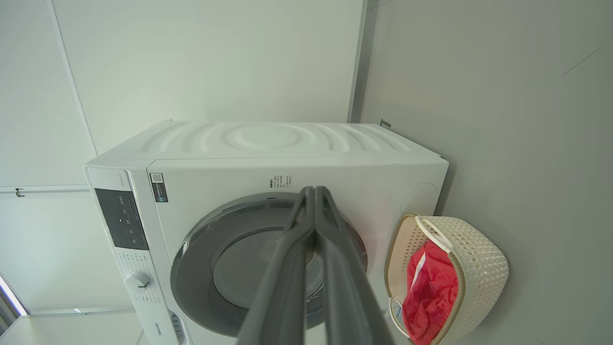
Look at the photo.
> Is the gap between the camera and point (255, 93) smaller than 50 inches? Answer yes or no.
yes
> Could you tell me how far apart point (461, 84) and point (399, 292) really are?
19 inches
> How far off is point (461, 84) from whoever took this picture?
18 inches
